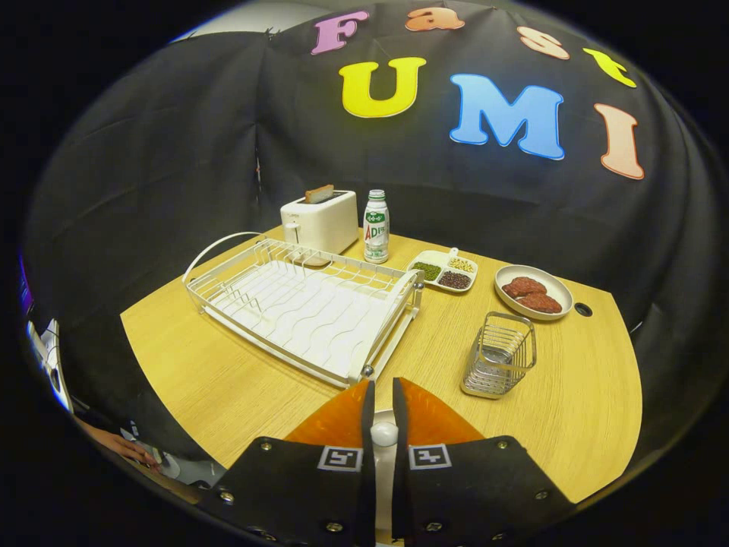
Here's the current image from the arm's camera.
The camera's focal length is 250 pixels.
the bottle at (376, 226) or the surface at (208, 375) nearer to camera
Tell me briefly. The surface at (208, 375) is closer.
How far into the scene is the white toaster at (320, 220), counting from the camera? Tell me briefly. Estimated at 21.4 inches.
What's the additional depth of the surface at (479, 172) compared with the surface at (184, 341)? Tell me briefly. By about 9.7 inches.
